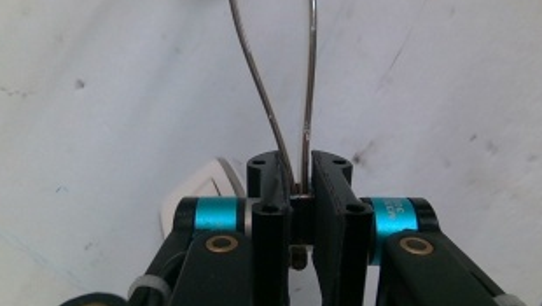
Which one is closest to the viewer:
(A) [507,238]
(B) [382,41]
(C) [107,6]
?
(A) [507,238]

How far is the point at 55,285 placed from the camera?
185 millimetres

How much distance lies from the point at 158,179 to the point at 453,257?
151mm

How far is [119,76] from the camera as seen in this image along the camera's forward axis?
0.21 metres

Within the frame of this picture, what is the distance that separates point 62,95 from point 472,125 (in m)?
0.21

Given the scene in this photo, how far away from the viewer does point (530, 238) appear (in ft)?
0.53

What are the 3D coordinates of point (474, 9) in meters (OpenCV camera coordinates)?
(0.098, -0.069, 0.188)

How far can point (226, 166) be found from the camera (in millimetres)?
187

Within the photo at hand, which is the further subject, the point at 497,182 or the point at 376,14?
the point at 376,14

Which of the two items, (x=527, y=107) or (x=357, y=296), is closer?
(x=357, y=296)

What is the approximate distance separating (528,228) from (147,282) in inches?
6.48

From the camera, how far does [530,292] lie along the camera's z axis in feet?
0.52

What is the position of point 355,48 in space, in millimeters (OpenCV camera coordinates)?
(42, -52, 192)

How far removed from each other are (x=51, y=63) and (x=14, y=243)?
0.333ft

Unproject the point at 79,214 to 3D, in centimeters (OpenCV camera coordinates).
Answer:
(-9.9, 3.2, 19.1)

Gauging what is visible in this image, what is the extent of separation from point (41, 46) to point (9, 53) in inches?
0.82

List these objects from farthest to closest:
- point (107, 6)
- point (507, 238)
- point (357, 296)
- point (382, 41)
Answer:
point (107, 6)
point (382, 41)
point (507, 238)
point (357, 296)

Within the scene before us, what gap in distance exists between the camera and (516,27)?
0.18 meters

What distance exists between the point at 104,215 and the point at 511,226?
19.0 cm

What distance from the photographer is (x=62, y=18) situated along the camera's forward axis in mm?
220

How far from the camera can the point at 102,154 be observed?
19.7 cm

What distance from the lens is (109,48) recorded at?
21.1 centimetres
